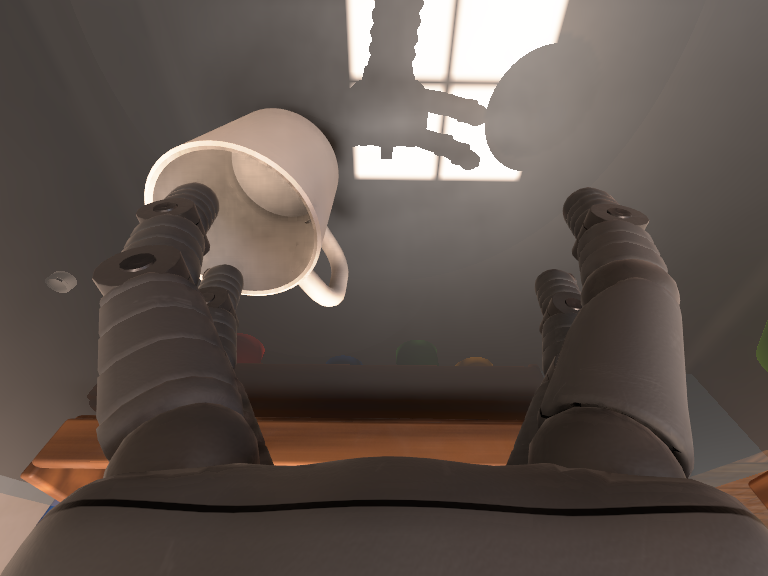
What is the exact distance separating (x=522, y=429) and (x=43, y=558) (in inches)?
3.63

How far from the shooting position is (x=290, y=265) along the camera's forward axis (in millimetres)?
169

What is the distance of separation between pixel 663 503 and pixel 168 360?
65mm

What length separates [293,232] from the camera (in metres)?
0.20

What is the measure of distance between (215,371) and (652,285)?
3.42 inches

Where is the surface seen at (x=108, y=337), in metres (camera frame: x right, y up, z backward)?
(-0.049, -0.009, -0.057)

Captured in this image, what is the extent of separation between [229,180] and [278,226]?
38mm

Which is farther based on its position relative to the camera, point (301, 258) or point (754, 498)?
point (754, 498)

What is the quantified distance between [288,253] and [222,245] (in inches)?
1.34

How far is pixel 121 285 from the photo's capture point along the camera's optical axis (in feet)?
0.22

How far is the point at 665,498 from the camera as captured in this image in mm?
32

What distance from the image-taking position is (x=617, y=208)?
10.1 centimetres

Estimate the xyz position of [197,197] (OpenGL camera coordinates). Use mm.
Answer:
(-65, 32, -112)

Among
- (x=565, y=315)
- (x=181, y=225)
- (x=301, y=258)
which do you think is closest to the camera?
(x=181, y=225)

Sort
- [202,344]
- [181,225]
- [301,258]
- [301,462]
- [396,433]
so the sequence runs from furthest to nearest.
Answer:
[396,433], [301,462], [301,258], [181,225], [202,344]

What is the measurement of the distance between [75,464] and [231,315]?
36.4cm

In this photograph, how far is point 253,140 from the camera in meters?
0.12

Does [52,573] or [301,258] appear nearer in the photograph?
[52,573]

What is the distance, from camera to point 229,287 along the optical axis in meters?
0.13

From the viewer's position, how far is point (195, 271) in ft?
0.28

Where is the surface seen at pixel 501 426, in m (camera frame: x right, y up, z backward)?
(0.131, -0.154, -0.356)

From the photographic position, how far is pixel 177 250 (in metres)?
0.08

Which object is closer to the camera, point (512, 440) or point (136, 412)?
point (136, 412)
